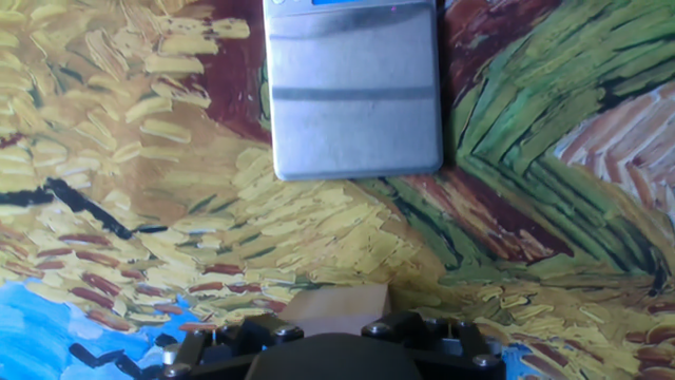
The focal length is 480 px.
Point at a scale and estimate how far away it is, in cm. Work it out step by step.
Pixel: (354, 88)
Edges: (270, 91), (437, 82)
Size in the image = sqrt((437 - 270)^2 + (91 - 82)^2) = 167 px
Physical size: about 9.9 cm
Distance = focal length * physical size / size in the image = 480 * 9.9 / 167 = 28.5 cm
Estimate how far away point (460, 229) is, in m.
0.28
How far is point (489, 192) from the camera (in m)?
0.28
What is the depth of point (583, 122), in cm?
27.4
